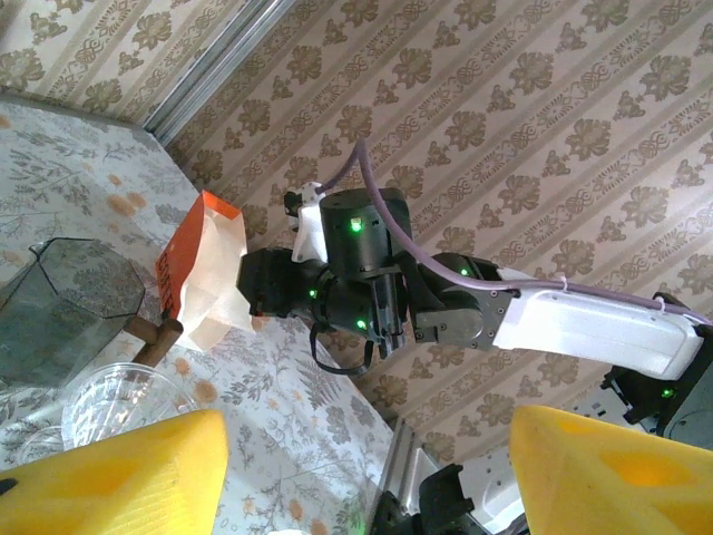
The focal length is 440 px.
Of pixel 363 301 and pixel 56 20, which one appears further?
pixel 56 20

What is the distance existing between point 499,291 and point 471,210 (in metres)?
0.425

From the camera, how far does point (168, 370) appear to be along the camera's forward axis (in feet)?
1.525

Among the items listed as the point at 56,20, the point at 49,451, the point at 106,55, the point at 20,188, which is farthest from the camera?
the point at 106,55

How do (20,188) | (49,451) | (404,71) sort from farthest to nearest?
(404,71)
(20,188)
(49,451)

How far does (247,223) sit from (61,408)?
1.767 feet

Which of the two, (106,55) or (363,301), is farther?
(106,55)

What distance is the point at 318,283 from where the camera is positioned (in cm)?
38.6

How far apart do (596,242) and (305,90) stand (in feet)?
1.861

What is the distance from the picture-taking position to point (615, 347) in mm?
380

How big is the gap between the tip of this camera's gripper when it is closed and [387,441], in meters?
0.692

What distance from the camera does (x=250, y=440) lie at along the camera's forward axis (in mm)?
491

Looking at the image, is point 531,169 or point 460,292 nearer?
point 460,292

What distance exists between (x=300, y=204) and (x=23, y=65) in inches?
18.04

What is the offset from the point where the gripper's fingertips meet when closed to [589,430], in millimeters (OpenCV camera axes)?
(39, -6, -17)

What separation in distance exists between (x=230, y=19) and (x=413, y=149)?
0.396 metres

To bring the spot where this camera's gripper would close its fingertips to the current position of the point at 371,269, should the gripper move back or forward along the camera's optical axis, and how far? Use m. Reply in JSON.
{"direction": "forward", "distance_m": 0.243}

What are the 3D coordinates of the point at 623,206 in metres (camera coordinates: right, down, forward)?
(0.424, -0.099, 0.694)

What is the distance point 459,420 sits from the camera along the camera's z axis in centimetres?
80.7

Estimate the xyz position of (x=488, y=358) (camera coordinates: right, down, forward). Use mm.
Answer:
(230, 161, 777)

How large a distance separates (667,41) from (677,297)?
394 millimetres

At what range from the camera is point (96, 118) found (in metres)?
0.693

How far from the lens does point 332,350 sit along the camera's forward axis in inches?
33.26

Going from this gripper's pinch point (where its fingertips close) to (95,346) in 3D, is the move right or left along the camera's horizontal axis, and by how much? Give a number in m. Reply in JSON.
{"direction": "left", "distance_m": 0.214}

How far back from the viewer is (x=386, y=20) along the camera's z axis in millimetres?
734

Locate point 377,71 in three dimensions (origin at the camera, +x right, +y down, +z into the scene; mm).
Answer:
(29, -341, 751)

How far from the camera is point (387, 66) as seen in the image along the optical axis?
0.745 metres
